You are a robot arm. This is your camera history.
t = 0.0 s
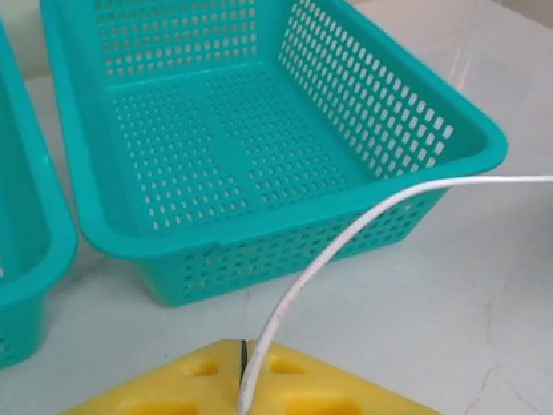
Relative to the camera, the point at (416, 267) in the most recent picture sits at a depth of 390 mm.
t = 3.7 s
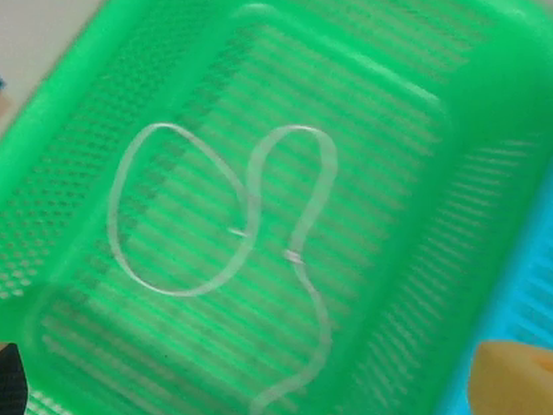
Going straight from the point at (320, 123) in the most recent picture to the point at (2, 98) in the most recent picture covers 214 mm.
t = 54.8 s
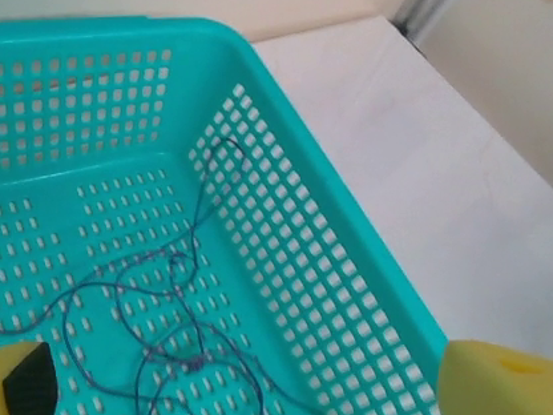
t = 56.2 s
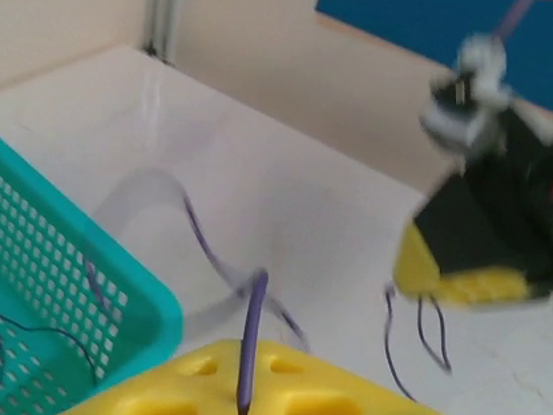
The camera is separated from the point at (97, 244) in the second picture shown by 339 mm.
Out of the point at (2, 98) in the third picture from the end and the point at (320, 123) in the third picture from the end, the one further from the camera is the point at (320, 123) in the third picture from the end.
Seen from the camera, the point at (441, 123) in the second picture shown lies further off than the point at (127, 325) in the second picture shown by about 54 mm.
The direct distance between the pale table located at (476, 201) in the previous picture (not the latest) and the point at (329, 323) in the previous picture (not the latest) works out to 276 mm.
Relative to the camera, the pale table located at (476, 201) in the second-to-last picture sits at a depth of 524 mm.
